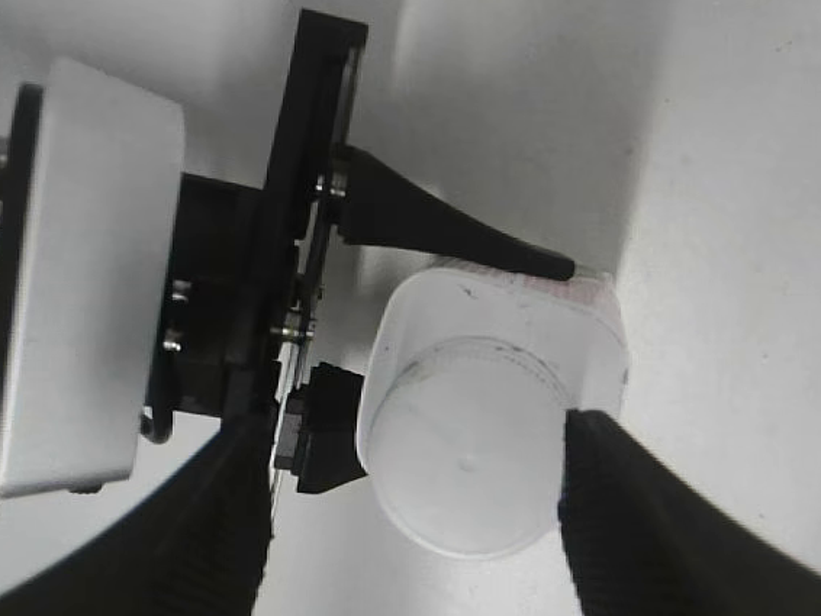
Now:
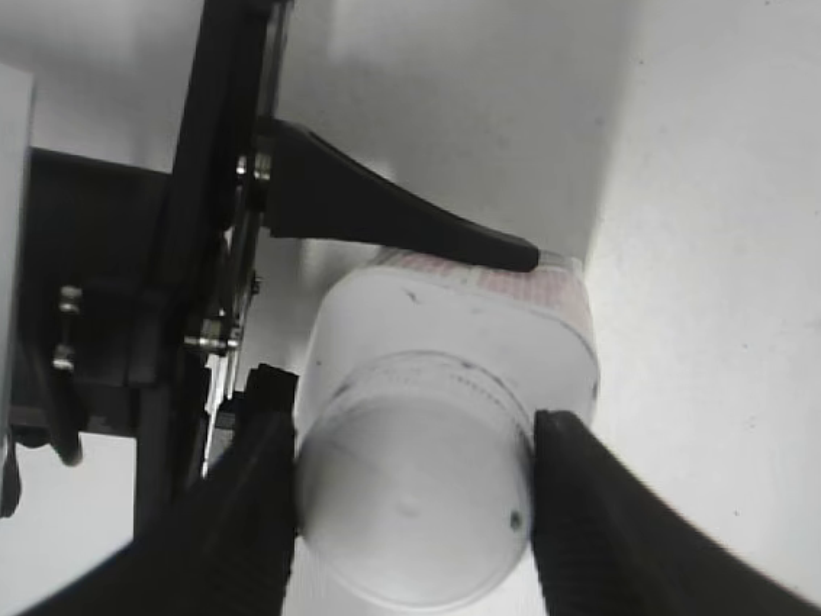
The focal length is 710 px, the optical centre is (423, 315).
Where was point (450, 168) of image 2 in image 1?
[493, 191]
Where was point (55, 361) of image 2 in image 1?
[165, 343]
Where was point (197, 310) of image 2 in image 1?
[281, 305]
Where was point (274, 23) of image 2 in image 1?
[350, 66]
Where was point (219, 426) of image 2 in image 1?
[290, 412]
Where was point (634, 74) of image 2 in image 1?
[661, 109]
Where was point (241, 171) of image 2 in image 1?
[319, 188]
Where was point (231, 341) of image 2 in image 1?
[308, 332]
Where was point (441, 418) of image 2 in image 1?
[492, 387]
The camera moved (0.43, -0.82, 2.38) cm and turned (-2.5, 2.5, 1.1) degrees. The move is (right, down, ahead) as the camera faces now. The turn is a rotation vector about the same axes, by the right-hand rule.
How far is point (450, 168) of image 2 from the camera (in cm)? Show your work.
Same point in image 1: (493, 191)
Lens distortion: small
Corrected for the turn = (493, 191) rotated by (2.5, -2.5, -1.1) degrees = (460, 158)
Disparity in x = 460 − 450 = 10 px
Pixels from centre = 460 − 423 = 37 px
Depth = (focal length × move right − pixels from centre × move ahead) ÷ disparity = (710 × 0.43 − 37 × 2.38) ÷ 10 = (305.3 − 88.06) ÷ 10 = 217.24 ÷ 10 = 21.7 cm
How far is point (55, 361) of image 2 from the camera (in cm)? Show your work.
Same point in image 1: (165, 343)
Lens distortion: small
Corrected for the turn = (165, 343) rotated by (2.5, -2.5, -1.1) degrees = (130, 318)
Disparity in x = 130 − 55 = 75 px
Pixels from centre = 130 − 423 = -293 px
Depth = (focal length × move right − pixels from centre × move ahead) ÷ disparity = (710 × 0.43 − (-293) × 2.38) ÷ 75 = (305.3 − (-697.34)) ÷ 75 = 1002.64 ÷ 75 = 13.4 cm
